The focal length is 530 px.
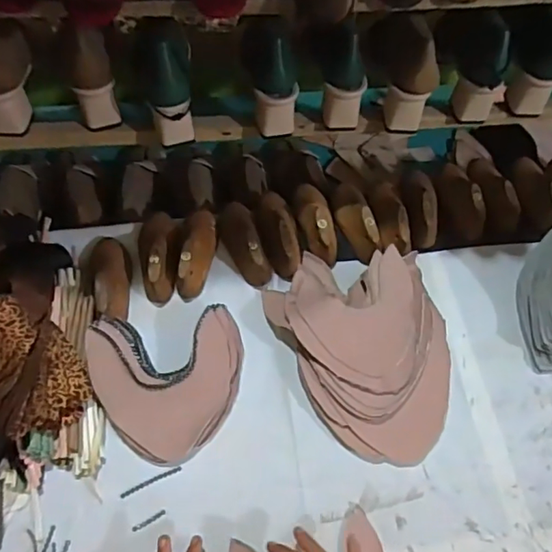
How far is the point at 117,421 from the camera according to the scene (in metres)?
0.614

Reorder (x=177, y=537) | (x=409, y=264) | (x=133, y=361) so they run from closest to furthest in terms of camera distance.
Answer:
(x=177, y=537) < (x=133, y=361) < (x=409, y=264)

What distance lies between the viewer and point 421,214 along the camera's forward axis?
736 mm

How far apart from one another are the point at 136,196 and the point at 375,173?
447 mm

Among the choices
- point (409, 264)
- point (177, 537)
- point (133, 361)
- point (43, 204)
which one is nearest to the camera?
point (177, 537)

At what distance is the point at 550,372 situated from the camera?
681mm

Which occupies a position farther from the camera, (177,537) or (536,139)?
(536,139)

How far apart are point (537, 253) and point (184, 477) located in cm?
54.2

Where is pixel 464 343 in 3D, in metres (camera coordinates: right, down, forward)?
(0.246, 0.088, 0.693)

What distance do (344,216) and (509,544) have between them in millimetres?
446

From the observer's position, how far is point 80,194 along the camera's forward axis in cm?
81.6

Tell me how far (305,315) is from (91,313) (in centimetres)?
27.1

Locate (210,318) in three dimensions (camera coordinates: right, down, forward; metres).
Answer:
(-0.081, 0.052, 0.652)

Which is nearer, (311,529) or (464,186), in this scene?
(311,529)

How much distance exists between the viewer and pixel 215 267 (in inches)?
29.04

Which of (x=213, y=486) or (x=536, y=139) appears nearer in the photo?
(x=213, y=486)

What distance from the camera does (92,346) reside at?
613 mm

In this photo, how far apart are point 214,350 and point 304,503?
0.202 metres

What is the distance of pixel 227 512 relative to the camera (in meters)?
0.586

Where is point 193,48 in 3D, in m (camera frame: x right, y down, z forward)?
(-0.164, -0.455, 1.061)

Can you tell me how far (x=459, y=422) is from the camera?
2.115 feet

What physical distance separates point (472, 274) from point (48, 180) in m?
0.737

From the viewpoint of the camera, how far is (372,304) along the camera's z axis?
0.668 meters
